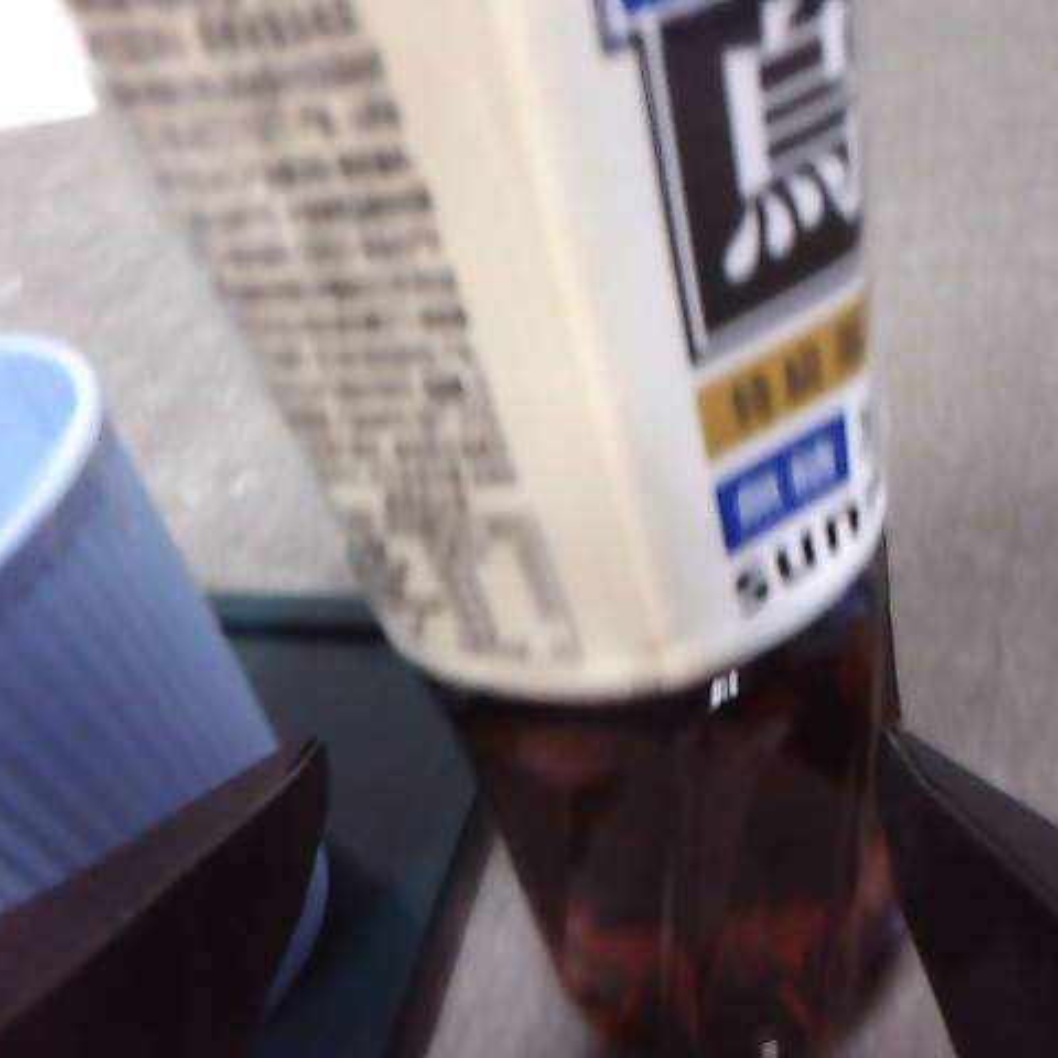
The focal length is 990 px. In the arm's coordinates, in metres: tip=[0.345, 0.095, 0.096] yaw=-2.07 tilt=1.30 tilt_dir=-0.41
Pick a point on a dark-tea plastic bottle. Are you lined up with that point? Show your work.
Dark-tea plastic bottle: at (605, 441)
Where the gripper would land if it went straight down: (650, 868)
Offset right in the picture: about 0.013 m, after correcting for the viewing angle (in raw pixels, the point is left of the landing spot)
Offset up in the picture: about -0.010 m, after correcting for the viewing angle (in raw pixels, the point is above the landing spot)
Picture right, in the arm's axes = (cos(yaw), sin(yaw)) = (cos(-2.07), sin(-2.07)) = (-0.479, -0.878)
Picture up, in the arm's axes = (-sin(yaw), cos(yaw)) = (0.878, -0.479)
Move = offset right * picture right + offset up * picture up = 0.013 * (-0.479, -0.878) + (-0.010) * (0.878, -0.479) = (-0.015, -0.007) m
Target = tip + move = (0.345, 0.095) + (-0.015, -0.007) = (0.330, 0.088) m
Length of the move = sqrt((-0.015)^2 + (-0.007)^2) = 0.017 m
Lined up (within 0.02 m)? 0.017 < 0.02, so yes
